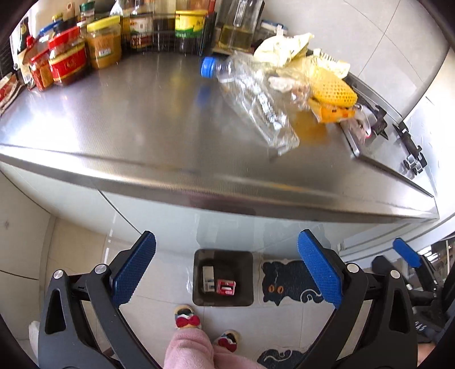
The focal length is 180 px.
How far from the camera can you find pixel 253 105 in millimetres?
186

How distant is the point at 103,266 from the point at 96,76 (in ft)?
1.09

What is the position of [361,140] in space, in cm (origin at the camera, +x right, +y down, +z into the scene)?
(24.2, -7.6, 24.3)

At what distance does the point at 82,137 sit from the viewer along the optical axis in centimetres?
14.1

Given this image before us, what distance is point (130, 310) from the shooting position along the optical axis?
0.61m

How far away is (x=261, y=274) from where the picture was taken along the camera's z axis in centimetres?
86.0

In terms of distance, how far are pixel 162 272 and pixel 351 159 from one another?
900 mm

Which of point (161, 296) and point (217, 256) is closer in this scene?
point (217, 256)

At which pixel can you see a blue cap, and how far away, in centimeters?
(208,67), 19.8 centimeters

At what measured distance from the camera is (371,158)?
8.98 inches

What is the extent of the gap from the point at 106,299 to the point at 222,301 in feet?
2.02

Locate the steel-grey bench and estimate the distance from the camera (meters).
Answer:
(127, 119), 0.166 meters

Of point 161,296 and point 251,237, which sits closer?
point 251,237

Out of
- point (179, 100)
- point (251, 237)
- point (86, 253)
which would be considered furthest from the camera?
point (86, 253)

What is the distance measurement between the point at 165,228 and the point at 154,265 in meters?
0.58

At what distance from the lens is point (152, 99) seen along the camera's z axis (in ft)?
0.63

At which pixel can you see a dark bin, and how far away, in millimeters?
(222, 276), 623 millimeters

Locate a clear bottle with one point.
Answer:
(250,99)

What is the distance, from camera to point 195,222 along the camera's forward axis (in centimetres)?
29.7

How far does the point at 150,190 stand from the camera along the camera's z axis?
0.14 m

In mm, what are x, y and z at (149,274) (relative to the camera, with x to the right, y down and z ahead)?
(-396, 469, 738)
